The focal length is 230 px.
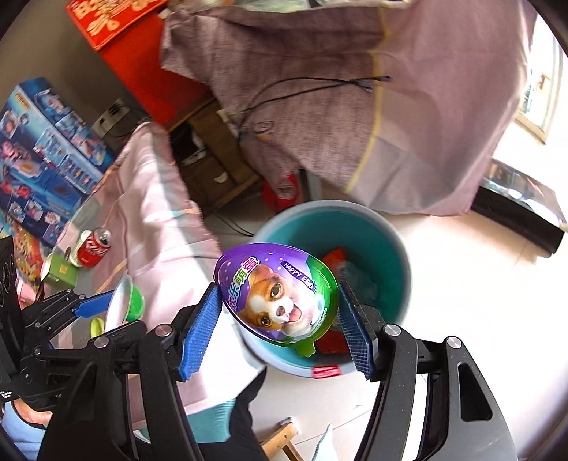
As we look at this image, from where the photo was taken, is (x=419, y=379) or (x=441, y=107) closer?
(x=441, y=107)

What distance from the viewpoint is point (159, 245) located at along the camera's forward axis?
0.890 feet

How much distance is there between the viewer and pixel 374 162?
364 millimetres

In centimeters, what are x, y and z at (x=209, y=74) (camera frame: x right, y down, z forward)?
(-16.7, -35.8, 40.2)

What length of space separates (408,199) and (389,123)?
0.551 feet

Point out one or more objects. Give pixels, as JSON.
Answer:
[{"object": "green box", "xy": [60, 269]}]

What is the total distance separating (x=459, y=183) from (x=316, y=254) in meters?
0.322

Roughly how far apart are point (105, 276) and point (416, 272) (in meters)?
0.822

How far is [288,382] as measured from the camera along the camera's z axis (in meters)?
0.575

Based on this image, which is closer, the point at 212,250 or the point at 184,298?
the point at 184,298

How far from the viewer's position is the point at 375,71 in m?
0.344

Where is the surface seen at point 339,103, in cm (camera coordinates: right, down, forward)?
(9.8, -22.1, 33.9)

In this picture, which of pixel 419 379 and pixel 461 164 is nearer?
pixel 461 164

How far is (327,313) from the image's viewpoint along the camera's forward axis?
4.18 inches

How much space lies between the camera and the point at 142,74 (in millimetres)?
439

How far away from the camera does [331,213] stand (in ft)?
1.062

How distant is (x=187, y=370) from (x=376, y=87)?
0.461m

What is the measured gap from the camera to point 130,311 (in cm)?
13.7
